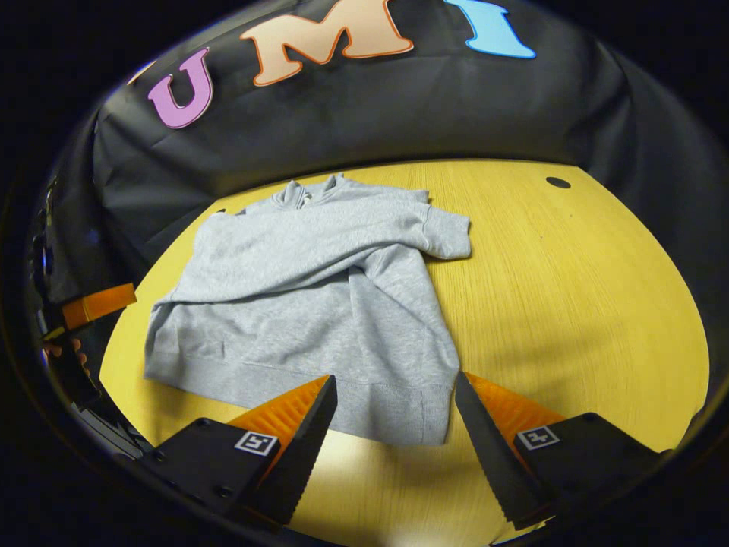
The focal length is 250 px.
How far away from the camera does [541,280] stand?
20.5cm

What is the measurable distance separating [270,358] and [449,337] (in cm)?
16.1

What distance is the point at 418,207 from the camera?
306 millimetres

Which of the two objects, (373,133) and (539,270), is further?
(373,133)

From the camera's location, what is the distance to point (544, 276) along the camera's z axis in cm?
20.7

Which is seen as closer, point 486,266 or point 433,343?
point 433,343

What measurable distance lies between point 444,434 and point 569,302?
0.184 metres

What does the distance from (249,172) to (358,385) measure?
2.012 feet

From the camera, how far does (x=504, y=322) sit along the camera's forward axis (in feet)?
0.612

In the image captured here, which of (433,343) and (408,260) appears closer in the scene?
(433,343)

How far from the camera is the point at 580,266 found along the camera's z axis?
20.1 cm

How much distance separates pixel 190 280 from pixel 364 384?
0.294m

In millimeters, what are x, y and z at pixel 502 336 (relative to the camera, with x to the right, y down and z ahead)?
(116, 62, 178)

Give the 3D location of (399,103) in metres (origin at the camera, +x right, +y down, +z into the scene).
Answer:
(0.056, -0.384, 0.370)

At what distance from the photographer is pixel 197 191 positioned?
56.4cm

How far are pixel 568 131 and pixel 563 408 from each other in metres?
0.647

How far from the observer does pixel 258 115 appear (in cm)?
39.6

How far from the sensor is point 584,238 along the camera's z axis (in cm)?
22.7

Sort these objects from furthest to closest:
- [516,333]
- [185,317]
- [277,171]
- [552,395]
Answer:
[277,171] → [185,317] → [516,333] → [552,395]

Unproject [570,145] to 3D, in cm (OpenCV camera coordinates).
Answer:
(49.1, -37.3, 35.4)

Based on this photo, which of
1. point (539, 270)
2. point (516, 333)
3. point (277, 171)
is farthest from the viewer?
point (277, 171)

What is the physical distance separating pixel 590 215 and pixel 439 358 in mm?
367

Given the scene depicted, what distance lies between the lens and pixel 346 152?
48.4cm
